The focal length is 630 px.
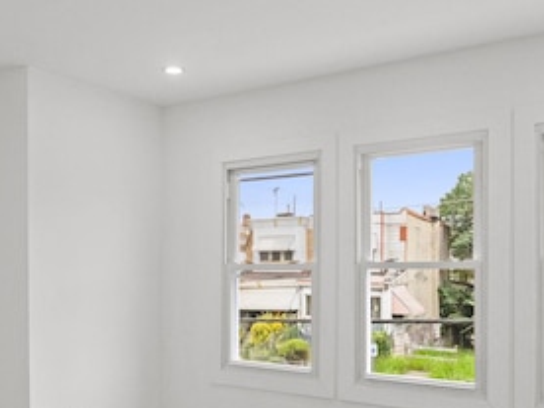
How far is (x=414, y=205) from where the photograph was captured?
3.87 metres

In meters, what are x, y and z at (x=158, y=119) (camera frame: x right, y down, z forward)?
(-0.86, -0.62, 4.76)

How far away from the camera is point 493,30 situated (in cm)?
341

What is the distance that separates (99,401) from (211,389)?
2.57 ft

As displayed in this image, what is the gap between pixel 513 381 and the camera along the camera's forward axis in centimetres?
331

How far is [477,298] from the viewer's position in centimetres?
354

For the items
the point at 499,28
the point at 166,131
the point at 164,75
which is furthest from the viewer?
the point at 166,131

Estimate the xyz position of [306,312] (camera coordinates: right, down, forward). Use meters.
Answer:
(0.22, 0.72, 4.16)

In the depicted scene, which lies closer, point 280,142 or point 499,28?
point 499,28

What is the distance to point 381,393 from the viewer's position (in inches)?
145

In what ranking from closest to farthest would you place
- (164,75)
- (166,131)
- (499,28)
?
(499,28)
(164,75)
(166,131)

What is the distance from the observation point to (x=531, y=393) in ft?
10.7

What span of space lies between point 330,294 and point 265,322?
24.4 inches

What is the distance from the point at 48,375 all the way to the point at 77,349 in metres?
0.28

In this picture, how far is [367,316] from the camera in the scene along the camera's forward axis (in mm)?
3881

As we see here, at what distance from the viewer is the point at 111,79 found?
4076 mm

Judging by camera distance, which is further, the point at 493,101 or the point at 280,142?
the point at 280,142

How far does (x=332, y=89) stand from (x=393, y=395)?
1.87 metres

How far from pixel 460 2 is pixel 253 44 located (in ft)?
3.39

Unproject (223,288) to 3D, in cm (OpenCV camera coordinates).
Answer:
(-34, 60, 436)

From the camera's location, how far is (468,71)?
3.65 metres

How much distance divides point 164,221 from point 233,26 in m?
1.85
